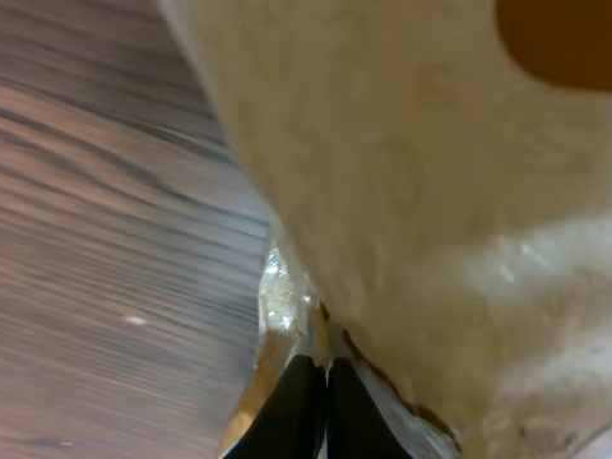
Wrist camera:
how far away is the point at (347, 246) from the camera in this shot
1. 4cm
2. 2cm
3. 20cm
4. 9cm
4.
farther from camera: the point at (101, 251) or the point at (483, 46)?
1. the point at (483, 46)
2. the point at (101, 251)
2.
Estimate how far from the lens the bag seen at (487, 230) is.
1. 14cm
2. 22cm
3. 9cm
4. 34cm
3.
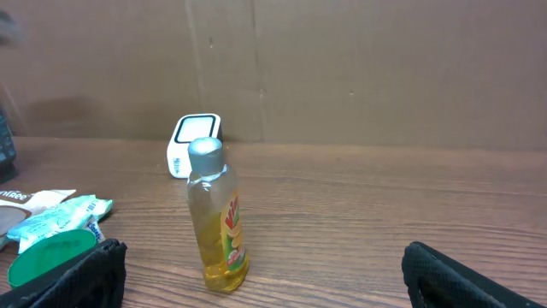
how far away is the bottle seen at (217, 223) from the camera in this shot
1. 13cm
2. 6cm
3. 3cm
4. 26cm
4.
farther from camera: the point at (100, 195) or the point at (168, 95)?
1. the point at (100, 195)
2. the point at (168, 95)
2.
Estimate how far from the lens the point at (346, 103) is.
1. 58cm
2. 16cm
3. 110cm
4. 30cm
1.
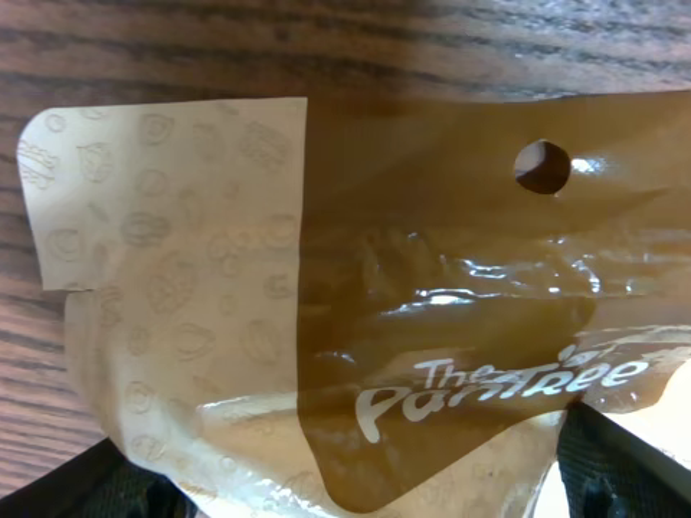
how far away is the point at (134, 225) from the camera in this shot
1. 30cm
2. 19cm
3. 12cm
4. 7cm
4.
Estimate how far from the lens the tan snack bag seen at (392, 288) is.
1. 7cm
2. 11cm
1.
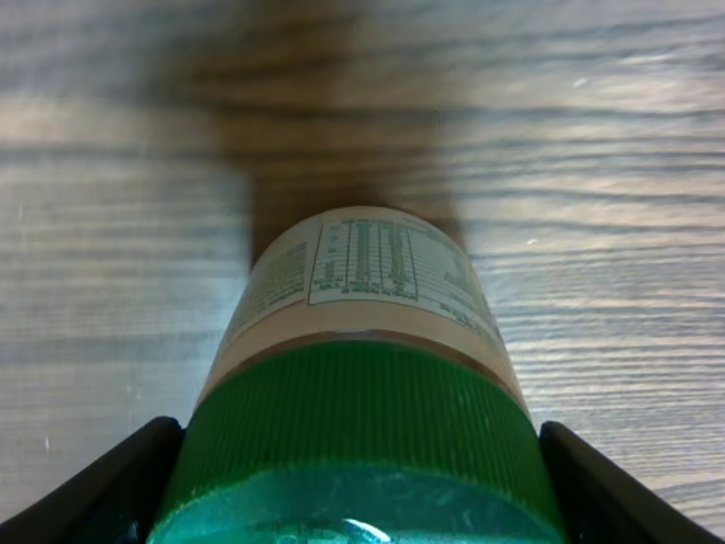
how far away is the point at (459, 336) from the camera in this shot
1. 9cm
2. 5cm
1.
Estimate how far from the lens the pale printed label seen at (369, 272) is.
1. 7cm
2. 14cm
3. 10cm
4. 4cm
3.
